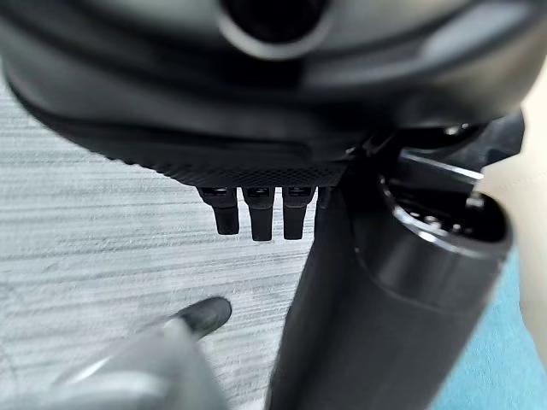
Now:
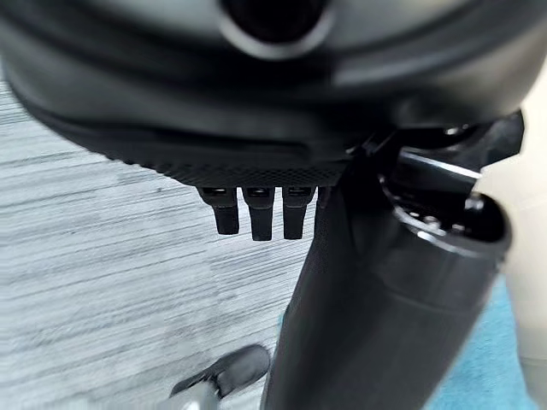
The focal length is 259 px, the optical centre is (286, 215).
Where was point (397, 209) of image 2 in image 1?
on the gripper
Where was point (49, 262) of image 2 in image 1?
[83, 181]
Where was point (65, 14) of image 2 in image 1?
on the gripper
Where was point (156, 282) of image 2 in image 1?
[186, 217]
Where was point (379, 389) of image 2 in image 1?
on the gripper
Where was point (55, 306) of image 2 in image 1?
[83, 223]
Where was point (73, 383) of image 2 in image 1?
[90, 300]
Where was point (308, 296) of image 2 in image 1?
on the gripper
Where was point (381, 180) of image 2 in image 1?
on the gripper
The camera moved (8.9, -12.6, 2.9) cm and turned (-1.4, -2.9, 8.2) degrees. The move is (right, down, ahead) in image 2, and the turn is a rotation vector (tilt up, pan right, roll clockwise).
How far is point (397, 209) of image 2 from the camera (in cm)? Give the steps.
Same point in image 1: it moves with the camera, so can't triangulate
Estimated depth ≈ 5.5 cm
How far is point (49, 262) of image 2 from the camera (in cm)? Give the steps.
Same point in image 1: (83, 181)
Lens distortion: small
Without the rotation = (83, 181) rotated by (1.4, 2.9, -8.2) degrees = (100, 203)
Parallax in y = 203 - 262 = -59 px
Pixels from centre = 203 - 215 = -12 px
Depth = (focal length · move down - pixels from centre · move ahead) / parallax = (259 · (-12.6) - (-12) · 2.9) / (-59) = (-3263.4 - (-34.8)) / (-59) = -3228.6 / (-59) = 54.7 cm
